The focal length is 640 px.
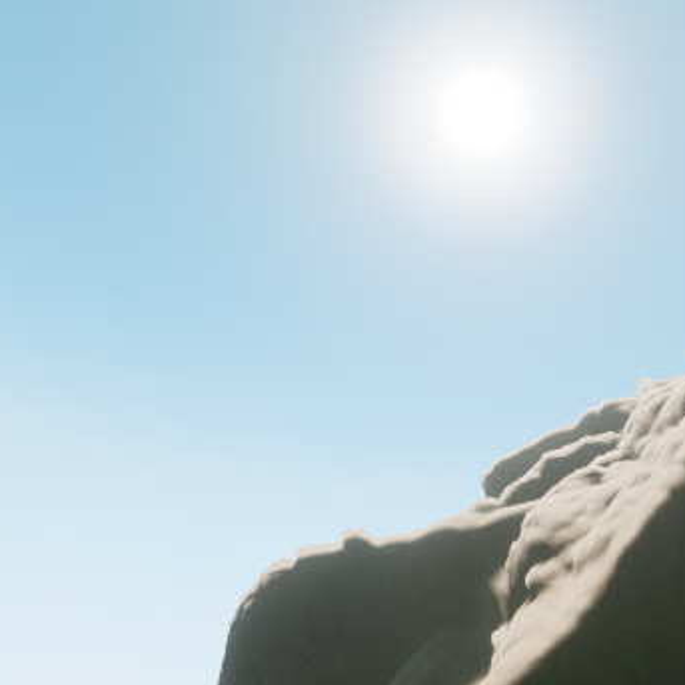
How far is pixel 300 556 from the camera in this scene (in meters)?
51.1

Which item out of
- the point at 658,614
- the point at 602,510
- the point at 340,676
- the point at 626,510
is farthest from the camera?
the point at 340,676

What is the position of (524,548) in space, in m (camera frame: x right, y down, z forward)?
(10.19, 11.08, 37.01)

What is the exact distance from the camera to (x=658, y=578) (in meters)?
28.4

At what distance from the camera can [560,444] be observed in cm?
5784

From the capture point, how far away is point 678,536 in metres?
28.9

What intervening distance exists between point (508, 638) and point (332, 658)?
19010mm

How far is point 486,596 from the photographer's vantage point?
41.0m

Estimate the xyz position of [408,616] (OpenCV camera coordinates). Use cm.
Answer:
(453, 1765, 4512)

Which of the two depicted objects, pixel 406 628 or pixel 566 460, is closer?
pixel 406 628

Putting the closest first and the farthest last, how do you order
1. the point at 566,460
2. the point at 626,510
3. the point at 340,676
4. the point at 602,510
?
the point at 626,510, the point at 602,510, the point at 340,676, the point at 566,460

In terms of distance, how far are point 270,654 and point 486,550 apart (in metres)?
17.2

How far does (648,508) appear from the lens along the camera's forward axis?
2990 cm

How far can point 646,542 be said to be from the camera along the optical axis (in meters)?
29.1

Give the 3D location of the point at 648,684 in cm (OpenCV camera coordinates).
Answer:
(1188, 1291, 2636)

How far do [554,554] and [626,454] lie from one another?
13.2m

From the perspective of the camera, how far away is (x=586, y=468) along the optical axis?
43.9 meters

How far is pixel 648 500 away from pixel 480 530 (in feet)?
47.6

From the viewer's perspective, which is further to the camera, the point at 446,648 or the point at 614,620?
the point at 446,648

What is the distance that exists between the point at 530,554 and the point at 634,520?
778 cm

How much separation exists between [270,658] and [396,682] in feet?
44.3

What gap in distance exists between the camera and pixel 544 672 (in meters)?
27.3

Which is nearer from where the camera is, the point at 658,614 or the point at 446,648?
the point at 658,614
